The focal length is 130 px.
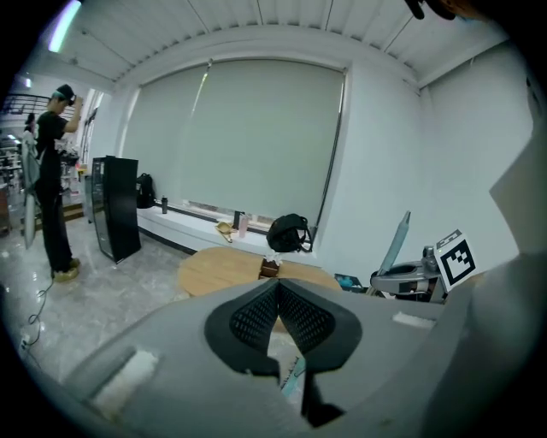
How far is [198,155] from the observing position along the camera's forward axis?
1.309 m

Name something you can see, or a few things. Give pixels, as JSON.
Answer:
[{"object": "broom handle", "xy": [395, 244]}]

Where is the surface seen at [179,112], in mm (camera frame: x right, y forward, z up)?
(-1263, 1196, 1387)

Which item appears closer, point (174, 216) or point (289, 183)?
point (289, 183)

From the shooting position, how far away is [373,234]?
109.0 cm

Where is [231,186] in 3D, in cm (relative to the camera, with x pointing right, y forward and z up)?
(-47.3, 136.0, 32.9)

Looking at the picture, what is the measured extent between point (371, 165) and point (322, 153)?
490mm

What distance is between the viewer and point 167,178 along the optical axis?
142.1cm

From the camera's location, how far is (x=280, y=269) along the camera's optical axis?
0.835 m

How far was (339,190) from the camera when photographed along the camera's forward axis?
1048 millimetres

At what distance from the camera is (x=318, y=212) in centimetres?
134.5

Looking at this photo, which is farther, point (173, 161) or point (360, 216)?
point (173, 161)

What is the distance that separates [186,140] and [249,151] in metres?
0.859

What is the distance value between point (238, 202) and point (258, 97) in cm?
120.1

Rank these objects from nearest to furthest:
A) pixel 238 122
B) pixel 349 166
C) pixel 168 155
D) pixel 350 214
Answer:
pixel 349 166 → pixel 350 214 → pixel 238 122 → pixel 168 155

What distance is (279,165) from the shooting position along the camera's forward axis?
126.7 centimetres

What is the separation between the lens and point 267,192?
1341 mm

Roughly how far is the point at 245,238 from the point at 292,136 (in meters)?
1.169
